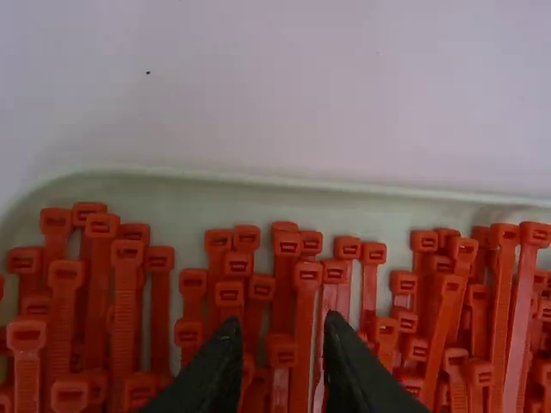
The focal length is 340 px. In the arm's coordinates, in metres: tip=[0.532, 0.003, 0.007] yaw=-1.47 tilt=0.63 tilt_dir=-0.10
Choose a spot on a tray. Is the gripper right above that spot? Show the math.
Tray: at (182, 204)
Going straight down, the gripper lands at: (275, 318)
Error right in the image ~ -0.032 m
Error up in the image ~ 0.039 m
Image right, in the arm's axes = (cos(yaw), sin(yaw)) = (cos(-1.47), sin(-1.47)) = (0.101, -0.995)
Image up, in the arm's axes = (-sin(yaw), cos(yaw)) = (0.995, 0.101)
Move = error right * image right + error up * image up = -0.032 * (0.101, -0.995) + 0.039 * (0.995, 0.101) = (0.036, 0.036) m
Target = tip + move = (0.532, 0.003) + (0.036, 0.036) = (0.568, 0.039) m
Length of the move = sqrt(0.036**2 + 0.036**2) = 0.051 m
Lined up (within 0.02 m)? 0.051 >= 0.02, so no
